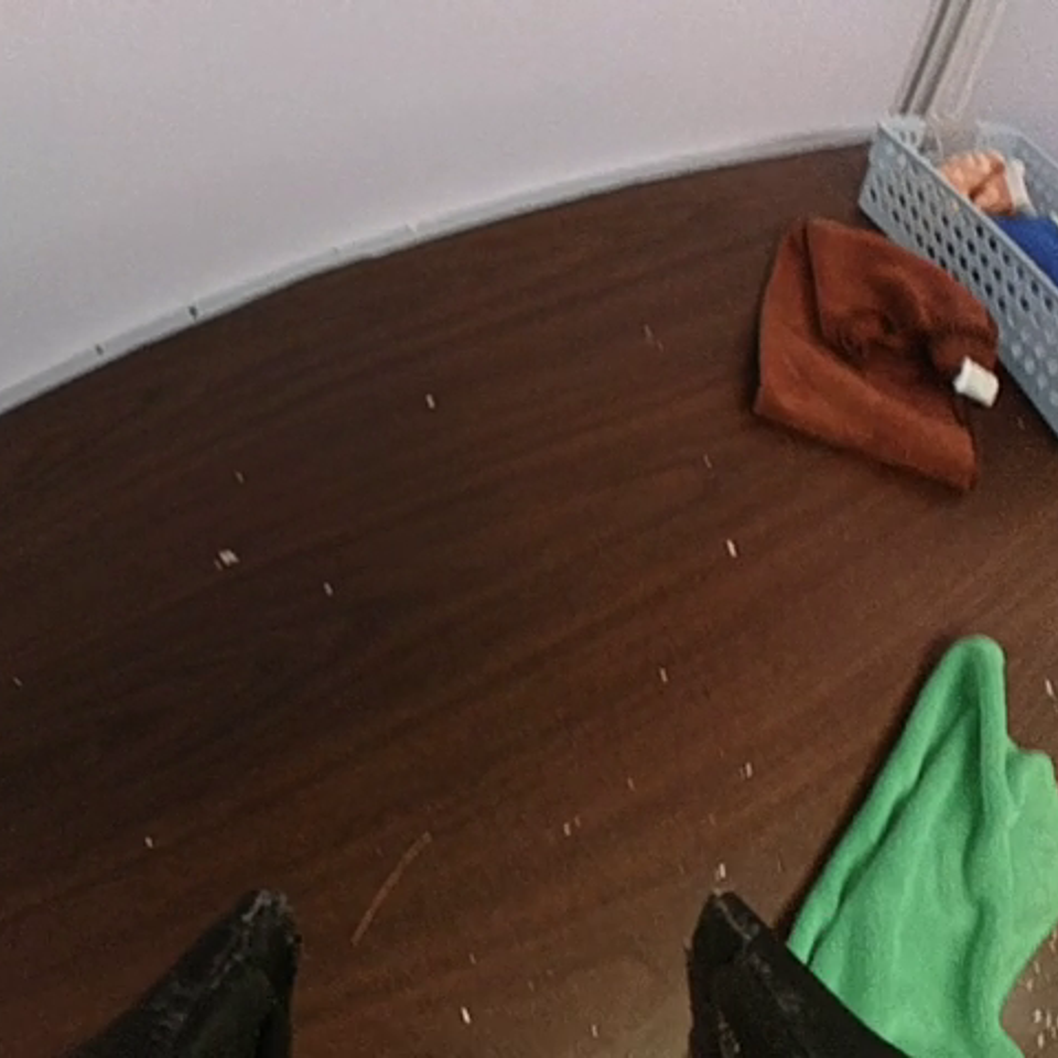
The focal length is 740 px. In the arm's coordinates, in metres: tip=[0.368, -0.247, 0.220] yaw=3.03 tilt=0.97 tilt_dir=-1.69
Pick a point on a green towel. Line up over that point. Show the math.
Green towel: at (946, 895)
Spot straight below the gripper: (478, 951)
Offset right in the image ~ 0.207 m
Offset up in the image ~ 0.004 m
Image right, in the arm's axes = (cos(yaw), sin(yaw)) = (cos(3.03), sin(3.03)) = (-0.994, 0.111)
Image up, in the arm's axes = (-sin(yaw), cos(yaw)) = (-0.111, -0.994)
Move = offset right * image right + offset up * image up = 0.207 * (-0.994, 0.111) + 0.004 * (-0.111, -0.994) = (-0.206, 0.019) m
New position = tip + move = (0.368, -0.247) + (-0.206, 0.019) = (0.162, -0.228) m
Length of the move = sqrt((-0.206)**2 + 0.019**2) = 0.207 m
Already lined up (within 0.02 m)? 0.207 >= 0.02, so no
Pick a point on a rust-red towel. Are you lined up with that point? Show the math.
Rust-red towel: at (862, 347)
Spot straight below the gripper: (478, 951)
Offset right in the image ~ 0.228 m
Offset up in the image ~ 0.311 m
Image right, in the arm's axes = (cos(yaw), sin(yaw)) = (cos(3.03), sin(3.03)) = (-0.994, 0.111)
Image up, in the arm's axes = (-sin(yaw), cos(yaw)) = (-0.111, -0.994)
Move = offset right * image right + offset up * image up = 0.228 * (-0.994, 0.111) + 0.311 * (-0.111, -0.994) = (-0.261, -0.284) m
New position = tip + move = (0.368, -0.247) + (-0.261, -0.284) = (0.107, -0.531) m
Length of the move = sqrt((-0.261)**2 + (-0.284)**2) = 0.386 m
Lined up (within 0.02 m)? 0.386 >= 0.02, so no
